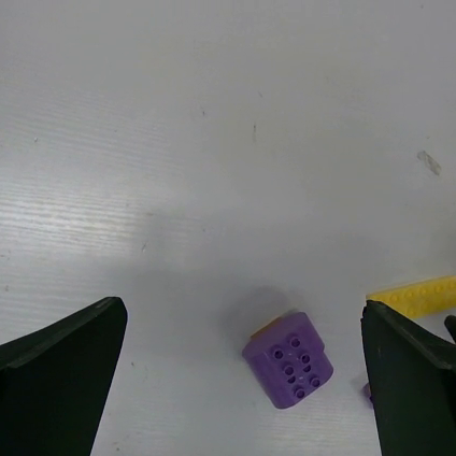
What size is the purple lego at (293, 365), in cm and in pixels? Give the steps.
Actual size ≈ 6.7 cm
Edge pixels: (269, 325), (311, 393)
Size in pixels = sqrt((311 - 269)^2 + (393 - 325)^2) = 80 px
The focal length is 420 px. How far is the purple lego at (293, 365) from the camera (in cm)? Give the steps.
Depth = focal length * actual size / size in pixels = 420 * 6.7 / 80 = 35.2 cm
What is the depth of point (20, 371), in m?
0.087
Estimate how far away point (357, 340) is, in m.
0.396
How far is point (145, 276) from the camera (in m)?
0.345
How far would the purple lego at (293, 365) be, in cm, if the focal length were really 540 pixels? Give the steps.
Depth = focal length * actual size / size in pixels = 540 * 6.7 / 80 = 45.2 cm
